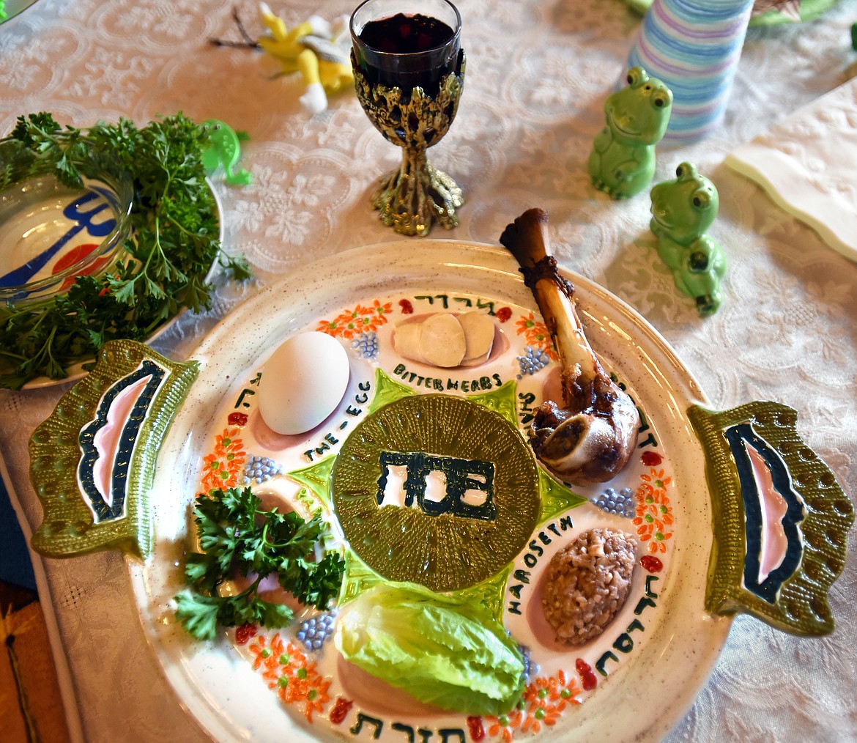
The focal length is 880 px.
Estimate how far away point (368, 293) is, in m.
0.497
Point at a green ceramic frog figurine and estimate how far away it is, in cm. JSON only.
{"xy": [690, 235], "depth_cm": 50.0}
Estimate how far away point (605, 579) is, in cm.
39.7
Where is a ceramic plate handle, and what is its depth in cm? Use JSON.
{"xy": [105, 451], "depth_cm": 42.1}
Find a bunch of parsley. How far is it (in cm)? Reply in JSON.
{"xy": [256, 556], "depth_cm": 40.3}
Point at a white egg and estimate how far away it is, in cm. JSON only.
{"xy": [302, 382], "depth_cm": 44.6}
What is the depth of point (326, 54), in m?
0.610
